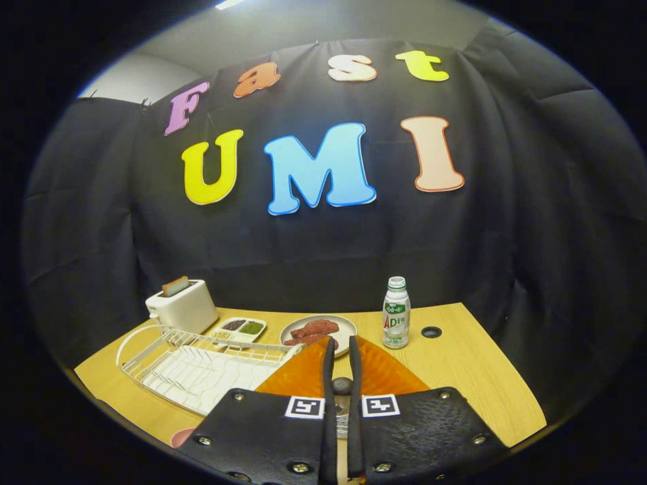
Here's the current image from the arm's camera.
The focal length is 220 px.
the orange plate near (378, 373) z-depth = 8.8 cm
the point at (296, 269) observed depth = 71.4 cm
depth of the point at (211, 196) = 73.6 cm
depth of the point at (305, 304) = 72.6 cm
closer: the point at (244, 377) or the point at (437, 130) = the point at (244, 377)
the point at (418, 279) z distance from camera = 62.9 cm
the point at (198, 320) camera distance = 57.4 cm
